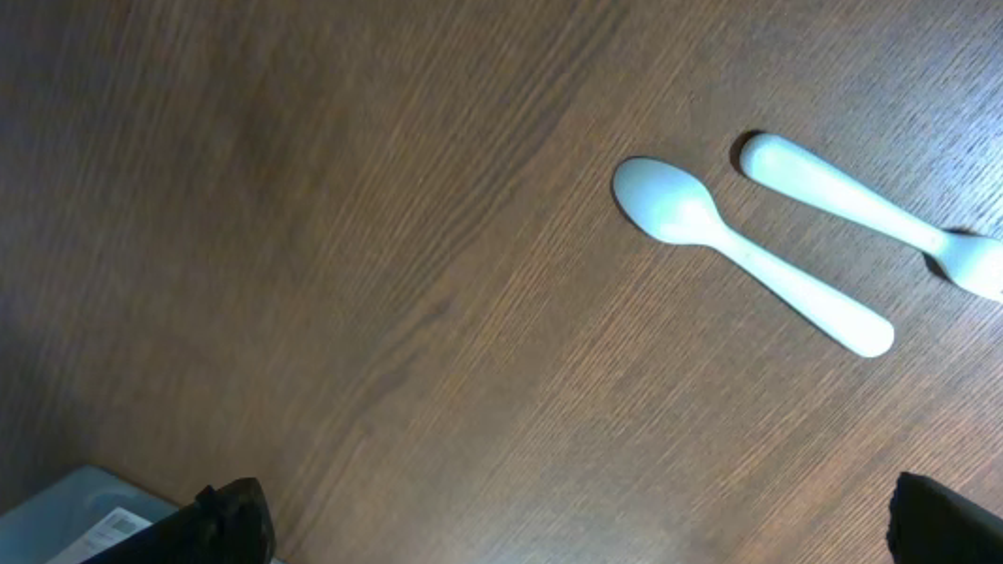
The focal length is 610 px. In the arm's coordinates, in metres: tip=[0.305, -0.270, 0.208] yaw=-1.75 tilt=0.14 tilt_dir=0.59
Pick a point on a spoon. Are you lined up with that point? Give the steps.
Spoon: at (665, 198)
Where the gripper would land: (610, 219)
Gap right in the image ≈ 0.025 m
Gap up in the image ≈ 0.013 m
Image right, in the arm's axes = (cos(yaw), sin(yaw)) = (cos(-1.75), sin(-1.75)) = (-0.178, -0.984)
Image up, in the arm's axes = (-sin(yaw), cos(yaw)) = (0.984, -0.178)
Move = gap right × image right + gap up × image up = 0.025 × (-0.178, -0.984) + 0.013 × (0.984, -0.178) = (0.008, -0.027) m
New position = tip + move = (0.305, -0.270) + (0.008, -0.027) = (0.313, -0.297) m
Length of the move = √(0.008² + (-0.027)²) = 0.028 m
Lined up (within 0.02 m)? 0.028 ≥ 0.02, so no
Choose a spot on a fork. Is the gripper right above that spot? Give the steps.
Fork: at (981, 264)
Where the gripper would land: (610, 219)
Gap right in the image ≈ 0.170 m
Gap up in the image ≈ -0.014 m
Image right, in the arm's axes = (cos(yaw), sin(yaw)) = (cos(-1.75), sin(-1.75)) = (-0.178, -0.984)
Image up, in the arm's axes = (-sin(yaw), cos(yaw)) = (0.984, -0.178)
Move = gap right × image right + gap up × image up = 0.170 × (-0.178, -0.984) + (-0.014) × (0.984, -0.178) = (-0.044, -0.165) m
New position = tip + move = (0.305, -0.270) + (-0.044, -0.165) = (0.261, -0.435) m
Length of the move = √((-0.044)² + (-0.165)²) = 0.171 m
Lined up (within 0.02 m)? 0.171 ≥ 0.02, so no
